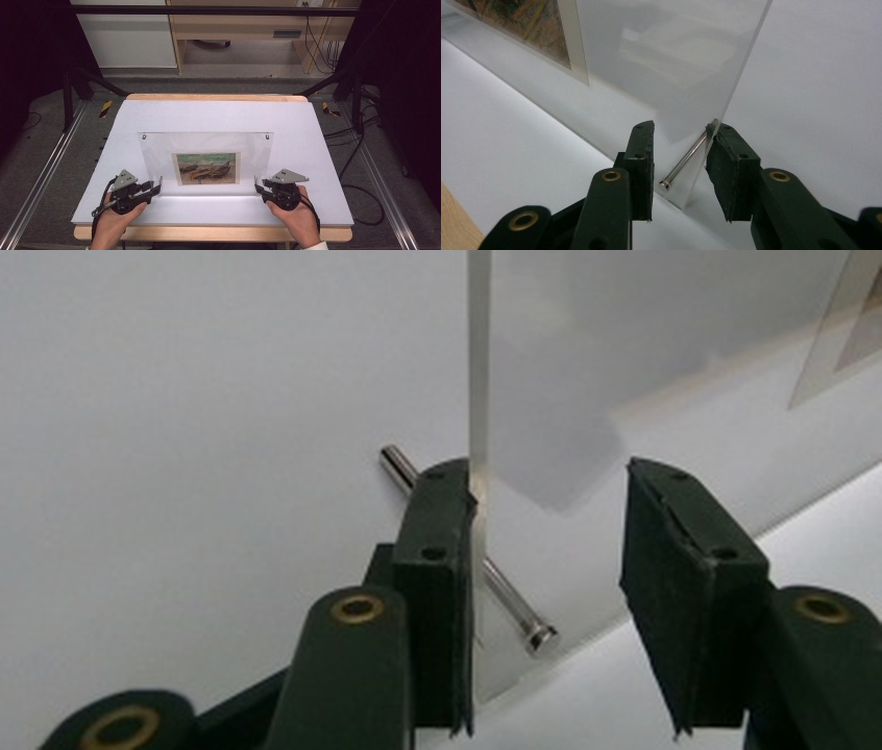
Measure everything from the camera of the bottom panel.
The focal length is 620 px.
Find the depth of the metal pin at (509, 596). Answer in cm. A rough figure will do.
9 centimetres

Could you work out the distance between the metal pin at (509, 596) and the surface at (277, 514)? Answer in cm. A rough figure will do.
8 centimetres

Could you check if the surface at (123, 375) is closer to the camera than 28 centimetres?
yep

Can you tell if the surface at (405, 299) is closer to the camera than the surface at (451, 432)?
nope

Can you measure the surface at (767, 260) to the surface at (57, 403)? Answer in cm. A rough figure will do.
17 centimetres

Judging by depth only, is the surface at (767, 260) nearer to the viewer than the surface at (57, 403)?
yep

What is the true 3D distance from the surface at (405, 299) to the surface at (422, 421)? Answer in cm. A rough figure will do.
5 centimetres

